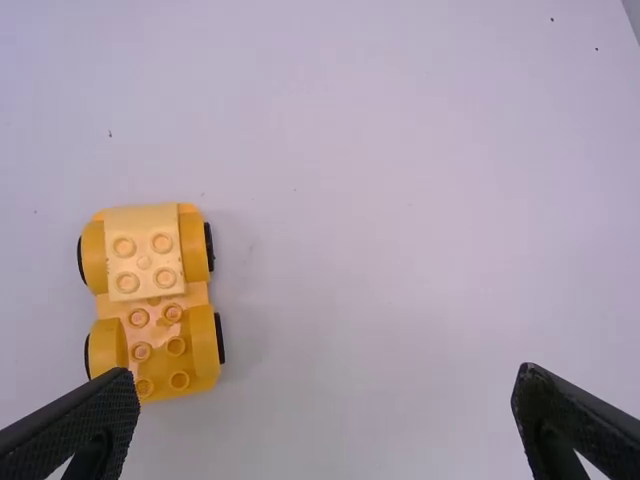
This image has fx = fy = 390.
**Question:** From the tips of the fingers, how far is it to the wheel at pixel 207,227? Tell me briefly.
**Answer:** Around 13 cm to the wheel at pixel 207,227.

